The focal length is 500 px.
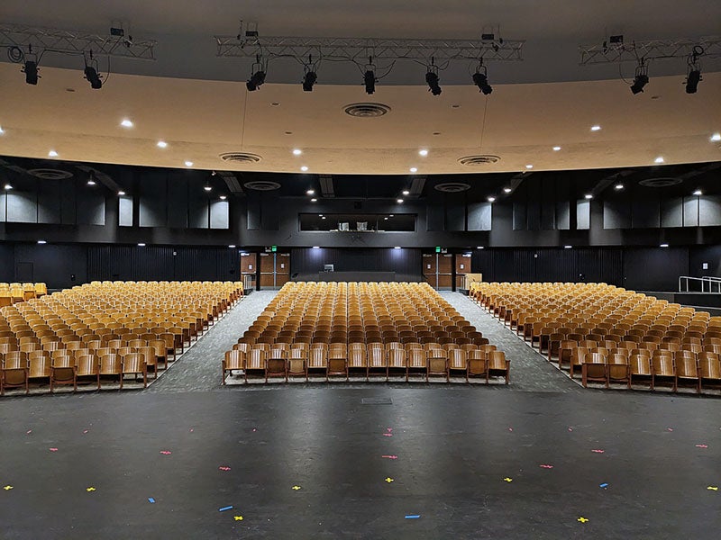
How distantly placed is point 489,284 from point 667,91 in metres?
11.1

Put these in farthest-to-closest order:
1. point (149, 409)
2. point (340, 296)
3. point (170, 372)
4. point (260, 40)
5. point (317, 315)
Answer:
1. point (340, 296)
2. point (317, 315)
3. point (170, 372)
4. point (260, 40)
5. point (149, 409)

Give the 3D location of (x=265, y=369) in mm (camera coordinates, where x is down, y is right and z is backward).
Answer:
(1625, -1551, -8117)

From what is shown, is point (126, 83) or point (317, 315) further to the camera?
point (317, 315)

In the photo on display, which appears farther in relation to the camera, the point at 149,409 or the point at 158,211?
the point at 158,211

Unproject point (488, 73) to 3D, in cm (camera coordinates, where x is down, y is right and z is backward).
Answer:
(-322, 210, -815)

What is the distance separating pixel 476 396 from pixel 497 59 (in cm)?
497

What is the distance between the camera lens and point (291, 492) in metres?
3.97

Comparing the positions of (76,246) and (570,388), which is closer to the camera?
(570,388)

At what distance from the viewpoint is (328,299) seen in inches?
571

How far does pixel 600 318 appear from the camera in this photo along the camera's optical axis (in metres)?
11.4

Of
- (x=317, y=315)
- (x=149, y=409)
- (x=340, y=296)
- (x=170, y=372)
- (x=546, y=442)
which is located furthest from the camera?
(x=340, y=296)

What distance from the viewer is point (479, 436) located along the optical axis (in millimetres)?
5238

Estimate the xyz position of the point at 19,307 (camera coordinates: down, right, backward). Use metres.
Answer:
(0.93, -8.47, -12.36)

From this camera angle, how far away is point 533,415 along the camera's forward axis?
5.91 metres

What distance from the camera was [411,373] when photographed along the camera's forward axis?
27.8ft

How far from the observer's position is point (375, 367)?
27.6 ft

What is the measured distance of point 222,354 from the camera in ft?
33.7

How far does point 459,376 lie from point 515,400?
2.01 metres

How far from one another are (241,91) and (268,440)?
20.1 feet

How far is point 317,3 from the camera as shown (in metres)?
6.43

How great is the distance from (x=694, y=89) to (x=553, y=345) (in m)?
4.99

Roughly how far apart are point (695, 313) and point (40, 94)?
15.1 m
